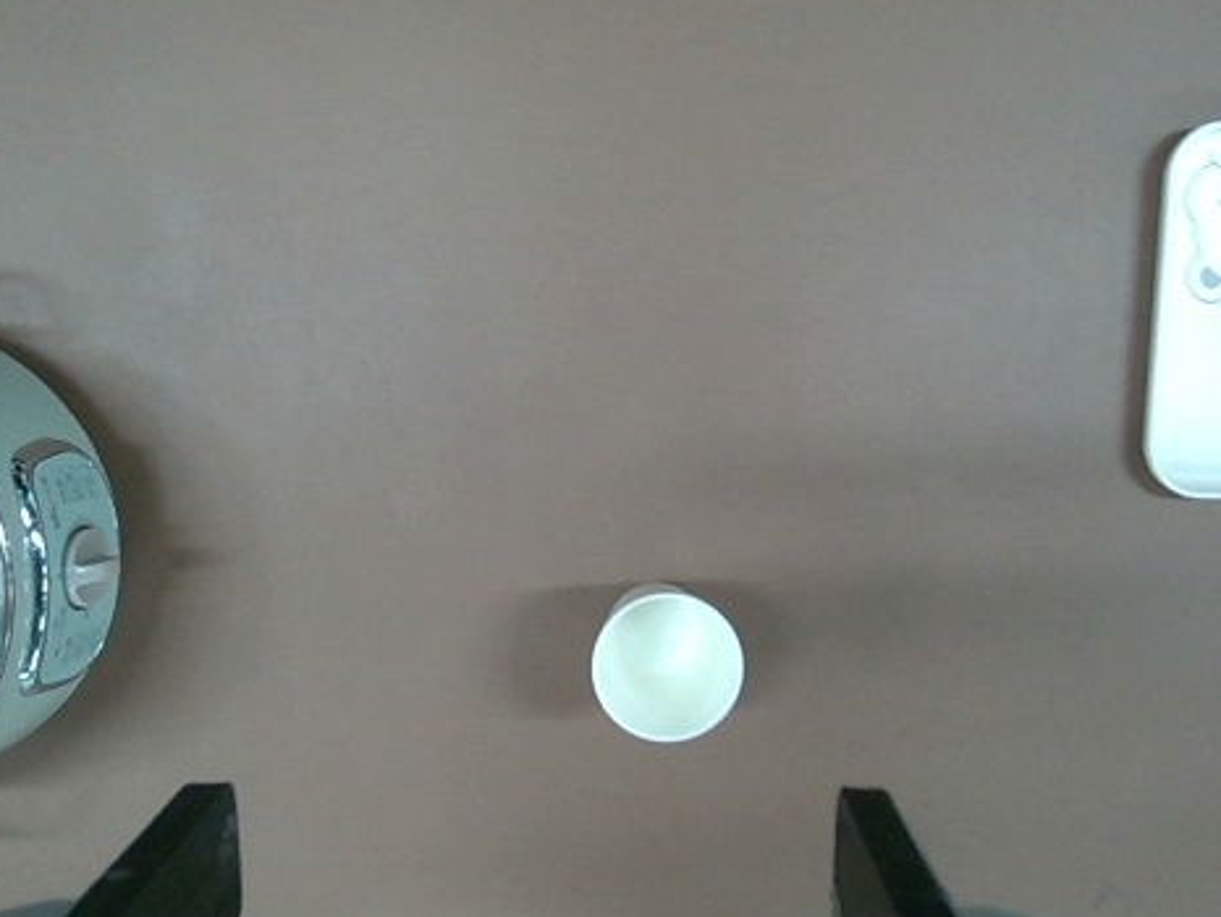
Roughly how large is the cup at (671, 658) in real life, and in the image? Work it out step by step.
True size ≈ 7.6 cm
Opposite edges: (633, 735), (700, 601)
Size in the image = √((700 - 633)² + (735 - 601)²) = 150 px
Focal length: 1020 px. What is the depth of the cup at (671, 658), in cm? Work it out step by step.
Distance = focal length × true size / size in the image = 1020 × 7.6 / 150 = 51.7 cm
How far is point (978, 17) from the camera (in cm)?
58.5
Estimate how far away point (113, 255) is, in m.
0.565
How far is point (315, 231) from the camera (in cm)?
57.1
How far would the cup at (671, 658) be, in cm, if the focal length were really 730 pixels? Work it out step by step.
Distance = focal length × true size / size in the image = 730 × 7.6 / 150 = 37.0 cm
